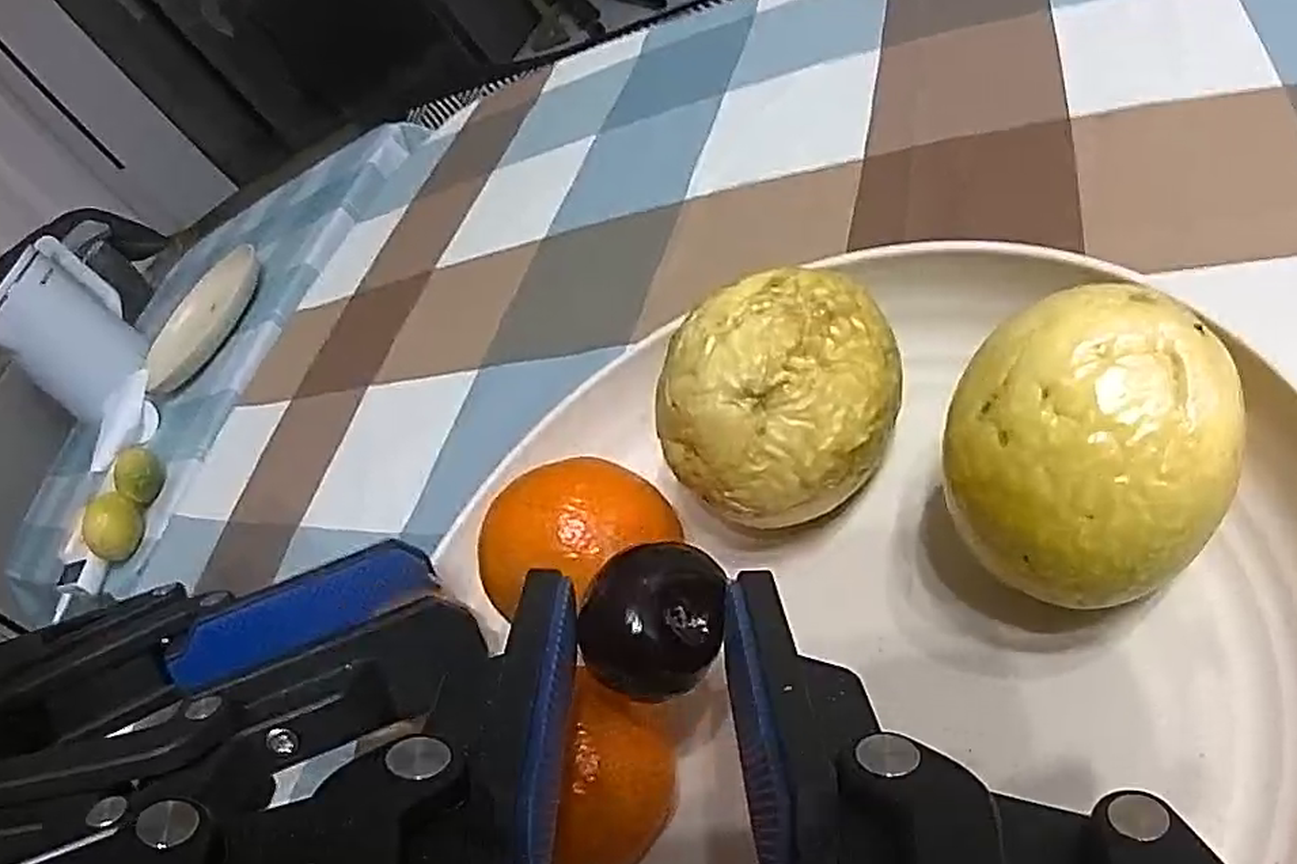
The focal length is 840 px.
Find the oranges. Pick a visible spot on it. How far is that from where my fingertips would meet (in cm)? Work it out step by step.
Where the fingertips would meet: pixel (652, 627), depth ~ 12.9 cm
Oranges: pixel (573, 529), depth ~ 15.4 cm
Forward = object depth - fingertip depth = 15.4 - 12.9 = 2.5 cm
Right of the fingertips ~ -1.5 cm
Down from the fingertips ~ -1.2 cm
Distance = sqrt(forward**2 + right**2 + down**2) = sqrt(2.5**2 + (-1.5)**2 + (-1.2)**2) = 3.2 cm
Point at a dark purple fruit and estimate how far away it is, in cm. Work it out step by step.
Location: (655, 617)
Opposite edges: (618, 691), (690, 547)
Size in pixels = sqrt((690 - 618)**2 + (691 - 547)**2) = 161 px
True size ~ 2.5 cm
Depth = focal length * true size / size in pixels = 840 * 2.5 / 161 = 13.0 cm
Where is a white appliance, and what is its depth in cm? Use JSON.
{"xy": [63, 341], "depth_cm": 86.0}
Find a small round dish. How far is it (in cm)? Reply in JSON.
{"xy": [205, 319], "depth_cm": 78.2}
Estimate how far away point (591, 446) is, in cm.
19.9
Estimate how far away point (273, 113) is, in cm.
233.4
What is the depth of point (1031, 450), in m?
0.106
